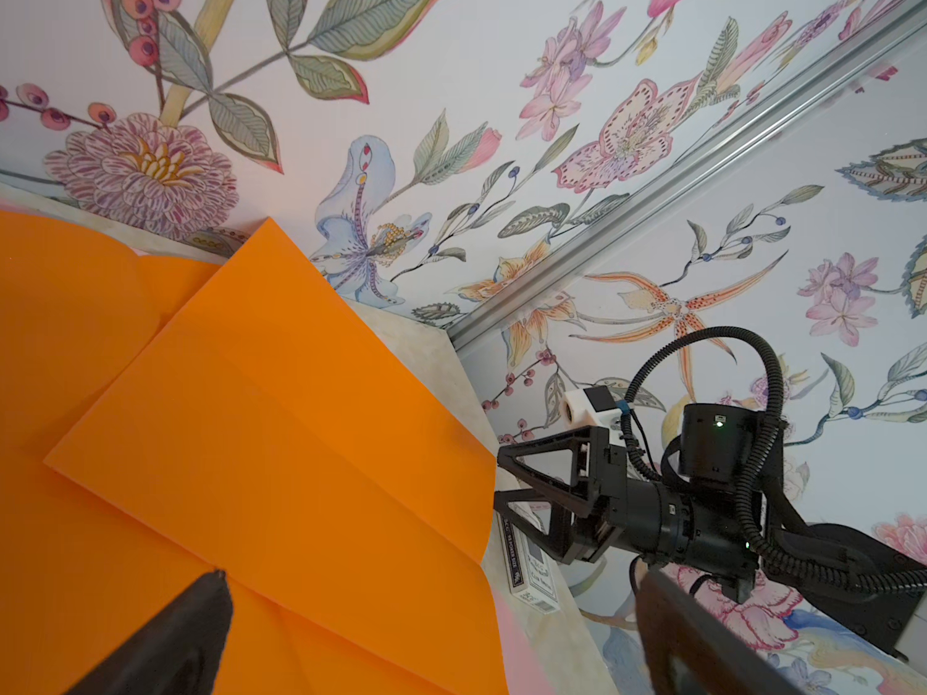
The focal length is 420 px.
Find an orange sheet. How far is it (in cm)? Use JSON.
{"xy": [207, 441], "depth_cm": 20.0}
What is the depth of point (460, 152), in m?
0.33
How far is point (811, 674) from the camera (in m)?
0.46
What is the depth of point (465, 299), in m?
0.59
